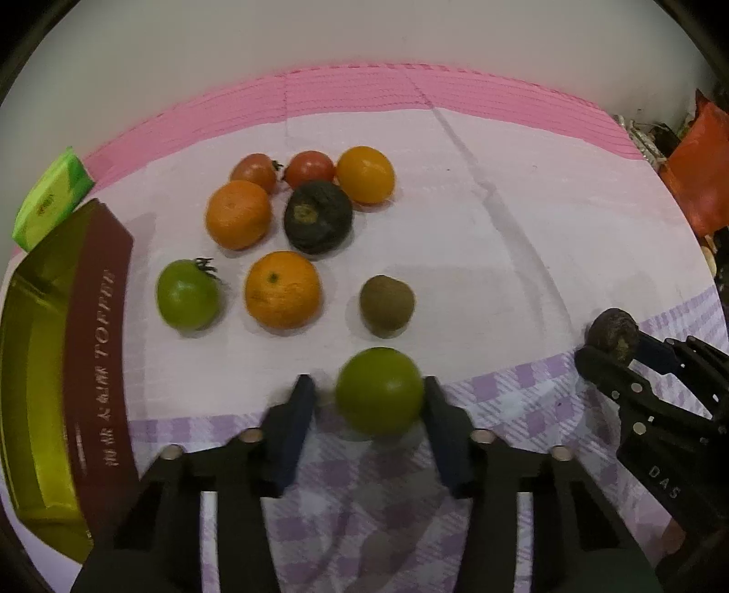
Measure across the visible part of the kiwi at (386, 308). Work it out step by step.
Physical size ≈ 2.6 cm
Opposite edges: (359, 297), (411, 318)
Apparent size = √((411 − 359)² + (318 − 297)²) = 56 px
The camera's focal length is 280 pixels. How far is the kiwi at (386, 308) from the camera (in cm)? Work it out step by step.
Depth = focal length × physical size / apparent size = 280 × 2.6 / 56 = 13.0 cm
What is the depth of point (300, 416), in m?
0.096
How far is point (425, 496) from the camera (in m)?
0.107
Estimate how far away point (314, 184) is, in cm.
13.8
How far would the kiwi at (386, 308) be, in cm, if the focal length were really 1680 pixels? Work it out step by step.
Depth = focal length × physical size / apparent size = 1680 × 2.6 / 56 = 78.0 cm
